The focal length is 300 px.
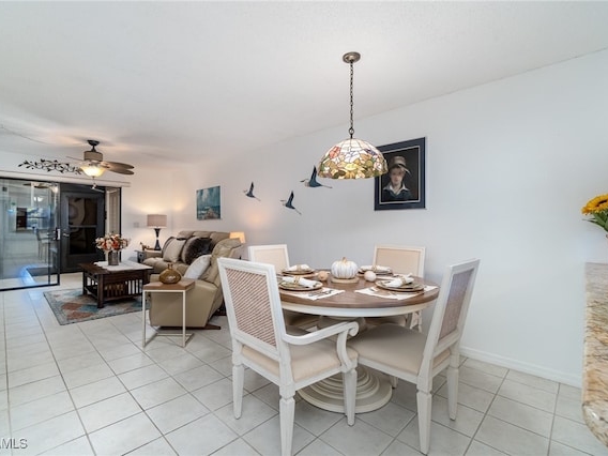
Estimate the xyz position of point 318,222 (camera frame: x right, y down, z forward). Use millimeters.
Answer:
(184, -77, 3920)

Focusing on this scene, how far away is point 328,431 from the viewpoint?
66.9 inches

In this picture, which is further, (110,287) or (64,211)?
(64,211)

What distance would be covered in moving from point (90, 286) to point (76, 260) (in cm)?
213

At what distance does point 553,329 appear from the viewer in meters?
2.33

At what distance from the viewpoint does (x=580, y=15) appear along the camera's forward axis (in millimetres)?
1798

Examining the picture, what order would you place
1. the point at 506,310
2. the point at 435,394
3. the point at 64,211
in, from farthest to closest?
the point at 64,211 > the point at 506,310 > the point at 435,394

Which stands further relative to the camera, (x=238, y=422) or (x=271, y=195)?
(x=271, y=195)

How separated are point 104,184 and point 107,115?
3.46 meters

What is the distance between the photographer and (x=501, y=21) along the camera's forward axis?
1839mm

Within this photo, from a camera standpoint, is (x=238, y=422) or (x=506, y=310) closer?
(x=238, y=422)

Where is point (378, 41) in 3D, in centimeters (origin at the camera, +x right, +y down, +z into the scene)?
(49, -125, 200)

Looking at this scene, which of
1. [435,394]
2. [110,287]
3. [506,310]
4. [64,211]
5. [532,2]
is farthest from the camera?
[64,211]

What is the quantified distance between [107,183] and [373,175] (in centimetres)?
609

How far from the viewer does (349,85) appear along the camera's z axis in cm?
264

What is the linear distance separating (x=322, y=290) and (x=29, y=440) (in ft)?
5.88

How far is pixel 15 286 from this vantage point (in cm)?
486

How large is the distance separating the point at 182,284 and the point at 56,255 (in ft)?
14.4

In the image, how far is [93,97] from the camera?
9.30ft

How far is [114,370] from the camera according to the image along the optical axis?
2.31 m

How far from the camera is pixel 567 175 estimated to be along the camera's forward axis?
89.7 inches

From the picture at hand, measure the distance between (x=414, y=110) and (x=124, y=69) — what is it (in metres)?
2.65

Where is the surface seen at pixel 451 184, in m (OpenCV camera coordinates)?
(1.37, -0.40, 2.81)
